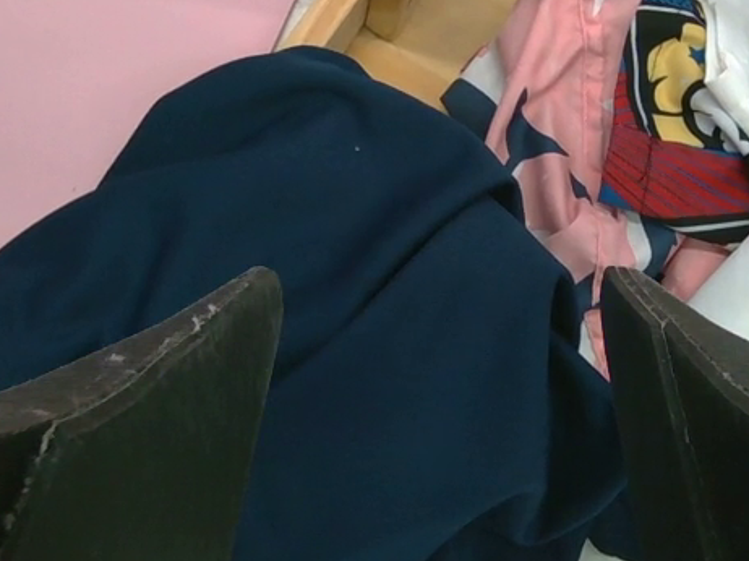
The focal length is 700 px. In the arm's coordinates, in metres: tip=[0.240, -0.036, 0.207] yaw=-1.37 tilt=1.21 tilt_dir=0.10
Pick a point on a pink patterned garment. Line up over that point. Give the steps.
Pink patterned garment: at (530, 96)
Where the gripper would land: (383, 342)
Gap right in the picture ≈ 0.062 m
Gap up in the picture ≈ 0.108 m
Picture right, in the arm's axes = (cos(yaw), sin(yaw)) = (cos(-1.37), sin(-1.37)) = (0.199, -0.980)
Picture up, in the arm's axes = (-sin(yaw), cos(yaw)) = (0.980, 0.199)
Move = gap right × picture right + gap up × picture up = 0.062 × (0.199, -0.980) + 0.108 × (0.980, 0.199) = (0.118, -0.039) m
New position = tip + move = (0.240, -0.036) + (0.118, -0.039) = (0.358, -0.075) m
Length of the move = √(0.118² + (-0.039)²) = 0.124 m
Lined up already (within 0.02 m)? 0.124 ≥ 0.02, so no
